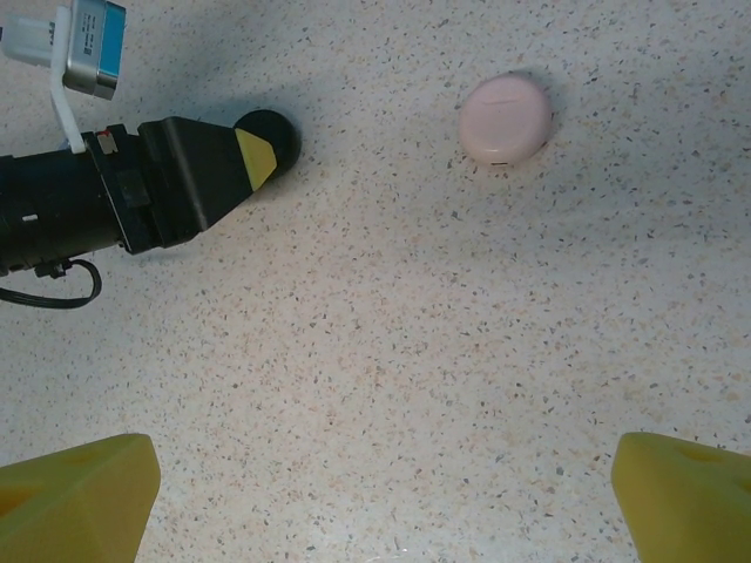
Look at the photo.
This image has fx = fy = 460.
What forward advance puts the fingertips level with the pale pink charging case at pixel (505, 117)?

The pale pink charging case at pixel (505, 117) is 7.4 in ahead.

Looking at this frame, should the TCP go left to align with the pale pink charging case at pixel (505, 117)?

Nope

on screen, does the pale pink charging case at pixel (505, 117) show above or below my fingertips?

In the frame, the pale pink charging case at pixel (505, 117) is above the fingertips.

